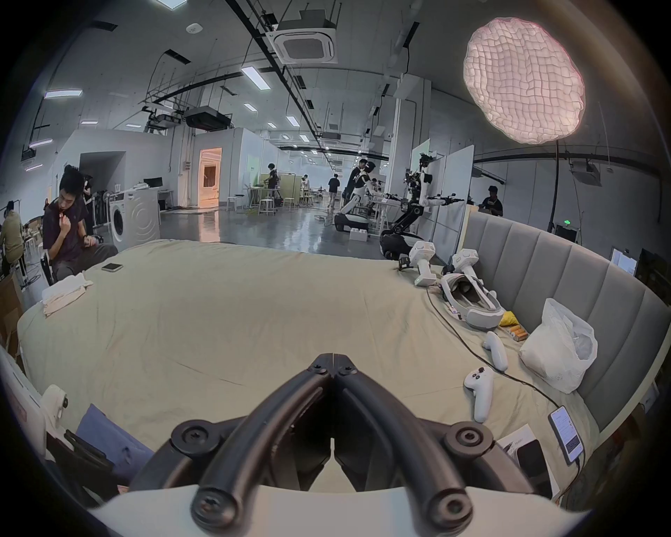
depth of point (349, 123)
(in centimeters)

The depth is 591.4cm.

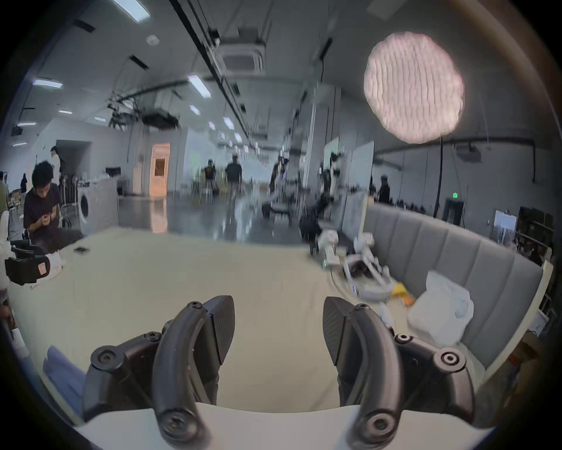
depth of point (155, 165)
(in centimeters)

The depth is 541.3cm.

